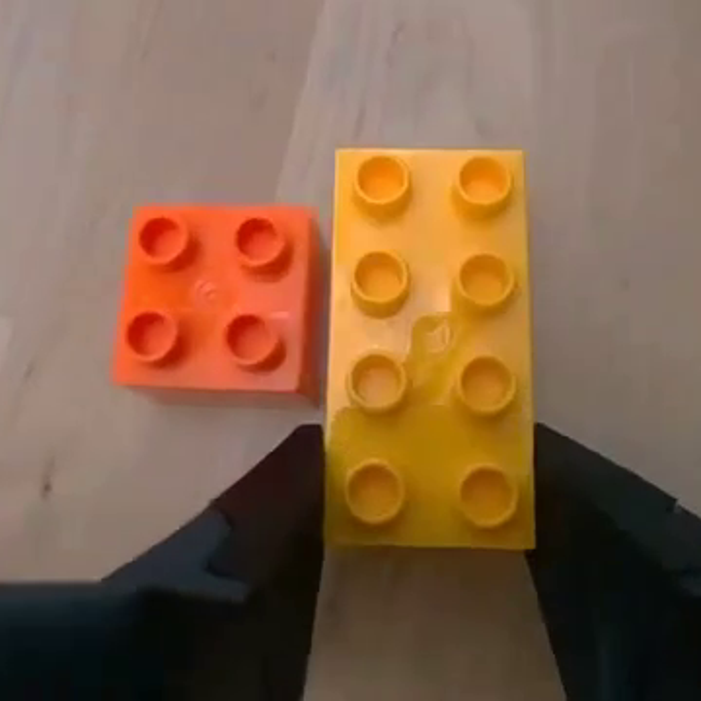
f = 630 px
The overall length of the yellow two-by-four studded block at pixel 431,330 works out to 62 mm.
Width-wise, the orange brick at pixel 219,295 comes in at 31 mm.
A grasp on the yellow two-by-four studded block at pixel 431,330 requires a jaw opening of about 30 mm.
